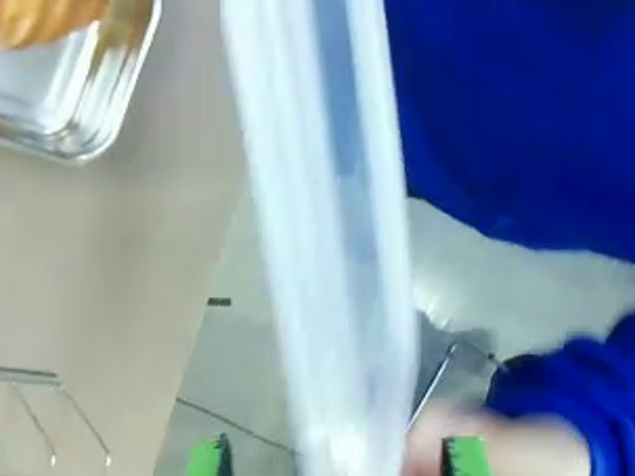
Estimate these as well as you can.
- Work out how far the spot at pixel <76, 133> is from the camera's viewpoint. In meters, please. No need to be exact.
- 0.47 m
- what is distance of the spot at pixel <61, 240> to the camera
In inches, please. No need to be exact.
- 19 in
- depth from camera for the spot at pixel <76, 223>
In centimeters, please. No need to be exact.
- 49 cm
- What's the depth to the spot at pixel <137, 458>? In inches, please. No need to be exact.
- 22 in
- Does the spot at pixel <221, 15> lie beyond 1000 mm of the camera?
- No
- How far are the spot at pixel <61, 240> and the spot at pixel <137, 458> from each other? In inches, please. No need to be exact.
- 8 in
